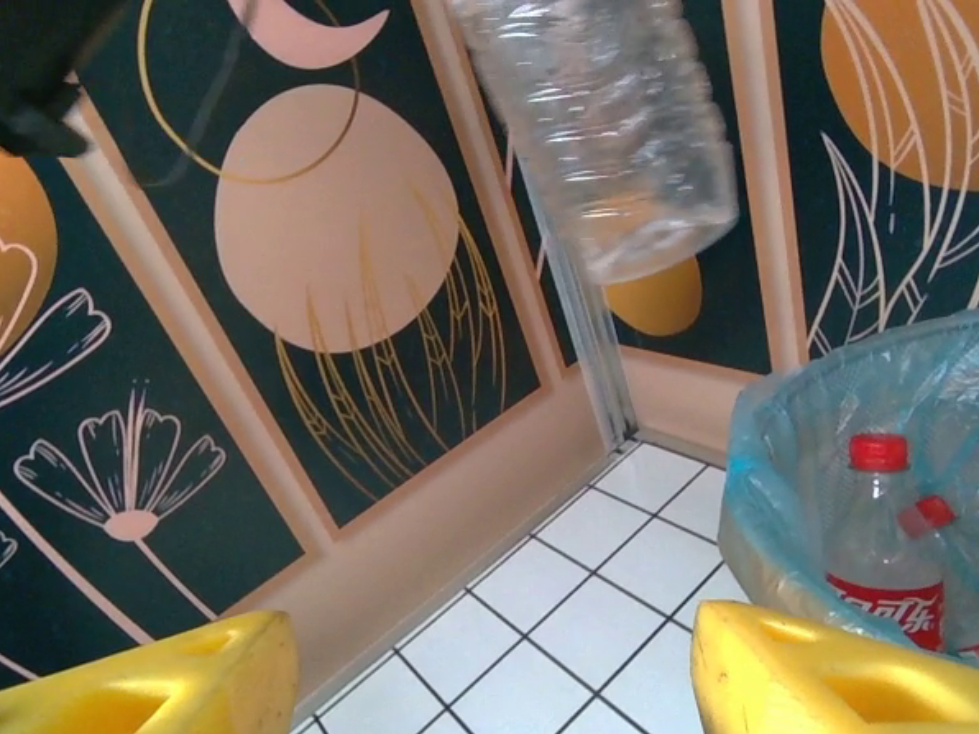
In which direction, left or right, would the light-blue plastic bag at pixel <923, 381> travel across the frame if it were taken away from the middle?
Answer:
right
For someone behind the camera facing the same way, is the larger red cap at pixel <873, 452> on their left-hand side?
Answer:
no
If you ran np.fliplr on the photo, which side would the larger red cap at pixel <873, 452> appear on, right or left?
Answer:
left
